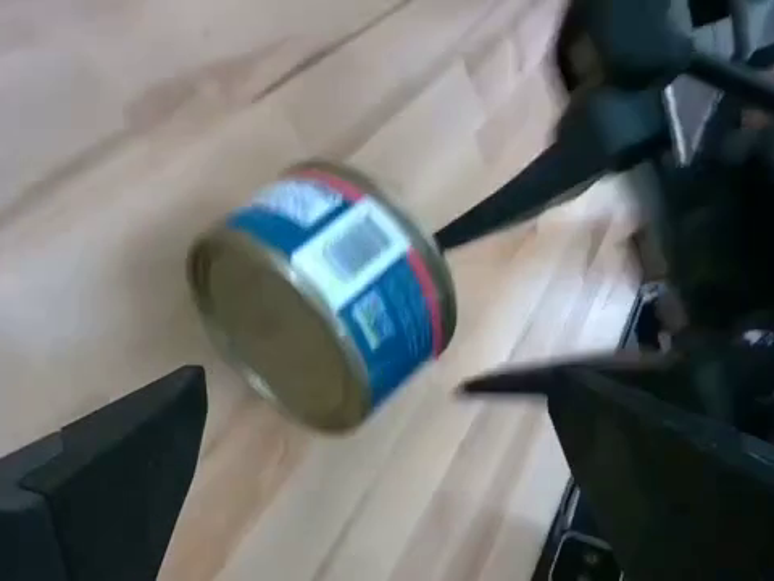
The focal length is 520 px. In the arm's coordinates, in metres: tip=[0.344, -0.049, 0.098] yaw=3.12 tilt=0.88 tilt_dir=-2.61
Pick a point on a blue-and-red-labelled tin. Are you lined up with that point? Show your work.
Blue-and-red-labelled tin: pixel (320, 276)
Spot straight below the gripper: (150, 365)
Offset right in the image ≈ 0.009 m
Offset up in the image ≈ 0.026 m
Image right, in the arm's axes = (cos(yaw), sin(yaw)) = (cos(3.12), sin(3.12)) = (-1.000, 0.022)
Image up, in the arm's axes = (-sin(yaw), cos(yaw)) = (-0.022, -1.000)
Move = offset right × image right + offset up × image up = 0.009 × (-1.000, 0.022) + 0.026 × (-0.022, -1.000) = (-0.010, -0.026) m
New position = tip + move = (0.344, -0.049) + (-0.010, -0.026) = (0.334, -0.075) m
Length of the move = √((-0.010)² + (-0.026)²) = 0.028 m
Lined up (within 0.02 m)? 0.028 ≥ 0.02, so no
